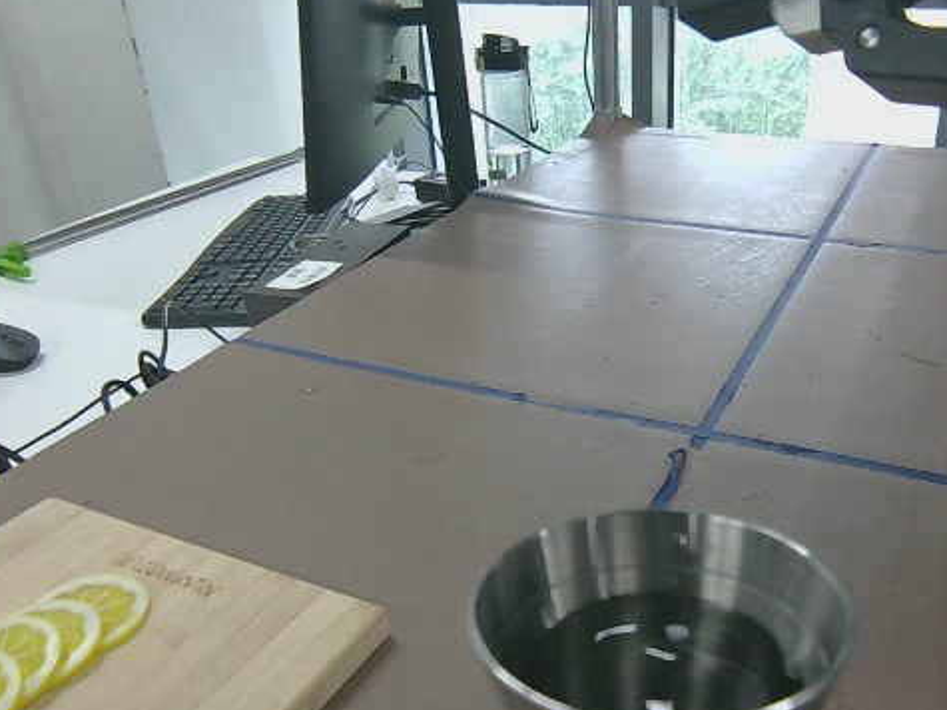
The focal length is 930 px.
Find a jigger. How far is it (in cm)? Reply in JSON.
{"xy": [664, 649], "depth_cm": 17.8}
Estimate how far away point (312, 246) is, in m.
1.063
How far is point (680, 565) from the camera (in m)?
0.181
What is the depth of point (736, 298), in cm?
80.5
